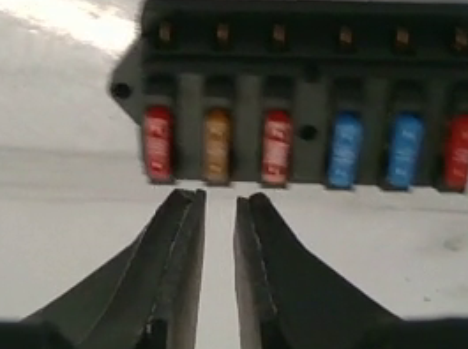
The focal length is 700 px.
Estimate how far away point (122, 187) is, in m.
0.23
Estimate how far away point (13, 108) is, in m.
0.22
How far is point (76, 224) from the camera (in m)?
0.24
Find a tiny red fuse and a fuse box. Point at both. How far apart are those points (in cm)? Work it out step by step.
Tiny red fuse: at (158, 118), depth ≈ 17.2 cm
Fuse box: at (279, 92), depth ≈ 17.2 cm
Gap in the image plane ≈ 3.1 cm
Depth gap = 17.2 - 17.2 = 0.0 cm
Total distance = √(gap in the image plane² + depth gap²) = √(3.1² + 0.0²) = 3.1 cm
